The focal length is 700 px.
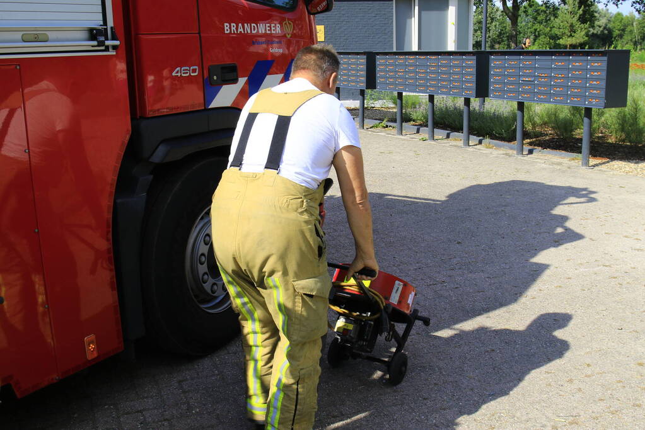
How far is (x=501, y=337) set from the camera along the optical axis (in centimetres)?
453

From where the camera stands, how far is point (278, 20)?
439 centimetres

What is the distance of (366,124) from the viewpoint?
580 inches

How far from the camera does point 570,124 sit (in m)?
11.1

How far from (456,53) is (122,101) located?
8.61 metres

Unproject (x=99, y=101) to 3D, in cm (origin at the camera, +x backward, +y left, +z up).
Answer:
(-320, 102, 52)

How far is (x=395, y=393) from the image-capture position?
3859mm

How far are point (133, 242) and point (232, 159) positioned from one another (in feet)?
2.42

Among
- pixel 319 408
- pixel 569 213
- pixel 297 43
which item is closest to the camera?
pixel 319 408

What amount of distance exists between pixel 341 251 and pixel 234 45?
2659 millimetres

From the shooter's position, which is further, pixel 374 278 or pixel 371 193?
pixel 371 193

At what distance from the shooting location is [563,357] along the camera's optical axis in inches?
167

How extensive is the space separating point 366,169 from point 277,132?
6.81 m

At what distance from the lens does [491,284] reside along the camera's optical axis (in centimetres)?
541

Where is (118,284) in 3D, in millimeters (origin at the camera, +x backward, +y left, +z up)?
(-3514, 1025, -348)

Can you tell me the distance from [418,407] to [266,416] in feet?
3.05

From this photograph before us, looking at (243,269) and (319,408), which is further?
(319,408)

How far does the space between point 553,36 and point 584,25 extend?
873cm

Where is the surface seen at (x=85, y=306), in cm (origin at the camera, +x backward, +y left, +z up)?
(-325, 110, -42)

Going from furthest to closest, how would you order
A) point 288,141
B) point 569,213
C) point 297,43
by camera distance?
point 569,213 > point 297,43 > point 288,141

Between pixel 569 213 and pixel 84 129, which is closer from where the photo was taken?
pixel 84 129

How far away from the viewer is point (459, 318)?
483 centimetres

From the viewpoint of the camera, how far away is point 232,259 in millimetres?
3072
